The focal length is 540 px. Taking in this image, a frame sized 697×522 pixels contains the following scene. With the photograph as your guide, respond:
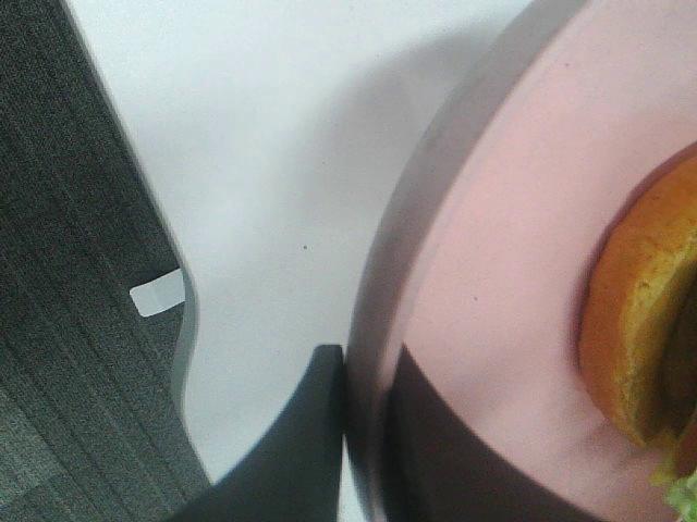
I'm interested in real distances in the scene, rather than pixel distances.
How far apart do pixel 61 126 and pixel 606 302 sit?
94.3 centimetres

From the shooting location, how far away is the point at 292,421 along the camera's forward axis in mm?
87

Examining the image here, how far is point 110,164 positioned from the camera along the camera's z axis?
94.6 cm

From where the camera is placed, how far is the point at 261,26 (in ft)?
0.593

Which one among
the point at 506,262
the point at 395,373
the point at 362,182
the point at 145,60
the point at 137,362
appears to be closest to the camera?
the point at 395,373

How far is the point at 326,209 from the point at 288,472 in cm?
14.7

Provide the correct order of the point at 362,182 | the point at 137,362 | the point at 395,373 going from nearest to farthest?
the point at 395,373 < the point at 362,182 < the point at 137,362

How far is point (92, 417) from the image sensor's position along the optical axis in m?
1.070

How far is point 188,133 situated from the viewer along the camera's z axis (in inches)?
7.05

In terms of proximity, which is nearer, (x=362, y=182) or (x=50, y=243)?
(x=362, y=182)

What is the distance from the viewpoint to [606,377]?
0.146 m

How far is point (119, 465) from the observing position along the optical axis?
3.720 ft

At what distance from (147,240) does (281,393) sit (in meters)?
0.865

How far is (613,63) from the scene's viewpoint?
116mm

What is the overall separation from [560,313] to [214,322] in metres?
0.121

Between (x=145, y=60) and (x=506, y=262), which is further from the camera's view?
(x=145, y=60)

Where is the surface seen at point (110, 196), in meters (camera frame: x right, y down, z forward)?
(-0.418, -0.078, 0.961)

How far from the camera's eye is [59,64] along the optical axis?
0.864 meters

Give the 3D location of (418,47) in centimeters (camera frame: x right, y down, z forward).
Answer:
(2.7, -7.5, 21.1)

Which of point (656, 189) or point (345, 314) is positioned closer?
point (656, 189)

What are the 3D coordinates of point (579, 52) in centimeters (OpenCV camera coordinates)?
(4.6, -3.8, 11.0)

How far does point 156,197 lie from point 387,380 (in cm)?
11.9

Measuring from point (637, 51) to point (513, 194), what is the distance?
0.129 feet
